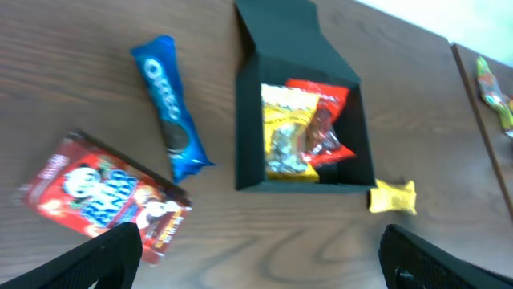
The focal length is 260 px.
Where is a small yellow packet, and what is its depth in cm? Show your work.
Location: (393, 197)
Edges: (392, 210), (393, 184)
Span in the image = sqrt((393 - 392)**2 + (210 - 184)**2) = 26 px
Physical span ~ 4.9 cm
Depth = focal length * physical span / span in the image = 260 * 4.9 / 26 = 49.0 cm
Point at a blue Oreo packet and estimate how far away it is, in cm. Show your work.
Location: (170, 108)
Edges: (151, 41), (194, 174)
Span in the image = sqrt((194 - 151)**2 + (174 - 41)**2) = 140 px
Physical span ~ 17.7 cm
Depth = focal length * physical span / span in the image = 260 * 17.7 / 140 = 32.9 cm
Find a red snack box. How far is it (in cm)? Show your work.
Location: (100, 197)
Edges: (46, 163), (172, 236)
Span in the image = sqrt((172 - 46)**2 + (236 - 163)**2) = 146 px
Physical span ~ 13.7 cm
Depth = focal length * physical span / span in the image = 260 * 13.7 / 146 = 24.4 cm
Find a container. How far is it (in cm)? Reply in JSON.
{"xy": [304, 186], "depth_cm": 34.5}
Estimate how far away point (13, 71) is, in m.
0.278
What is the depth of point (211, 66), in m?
0.399
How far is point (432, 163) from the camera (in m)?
0.623
